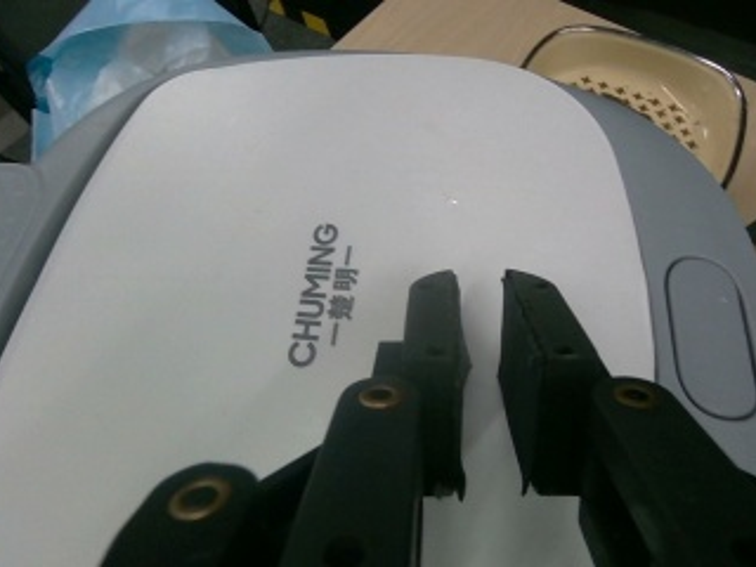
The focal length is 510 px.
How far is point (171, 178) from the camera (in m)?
0.123
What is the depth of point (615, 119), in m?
0.148
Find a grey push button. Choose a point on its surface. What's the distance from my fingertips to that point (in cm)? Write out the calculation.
Where the fingertips would meet: pixel (474, 317), depth ~ 11.4 cm
Grey push button: pixel (712, 353), depth ~ 12.1 cm
Ahead = object depth - fingertip depth = 12.1 - 11.4 = 0.7 cm
Right of the fingertips ~ 5.7 cm
Down from the fingertips ~ 0.9 cm
Total distance = sqrt(ahead**2 + right**2 + down**2) = sqrt(0.7**2 + 5.7**2 + 0.9**2) = 5.8 cm
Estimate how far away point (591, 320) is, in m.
0.107
